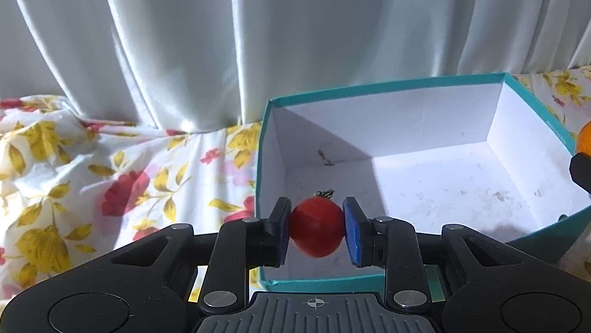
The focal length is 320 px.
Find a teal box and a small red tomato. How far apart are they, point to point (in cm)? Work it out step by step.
Teal box: at (470, 151), depth ~ 38.9 cm
Small red tomato: at (317, 221), depth ~ 13.0 cm
Gap across the image ~ 20.4 cm
Depth gap = 38.9 - 13.0 = 25.9 cm
Straight-line distance = sqrt(gap across the image**2 + depth gap**2) = sqrt(20.4**2 + 25.9**2) = 33.0 cm
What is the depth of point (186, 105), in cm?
43.8
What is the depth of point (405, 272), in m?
0.07
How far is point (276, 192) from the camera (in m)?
0.31
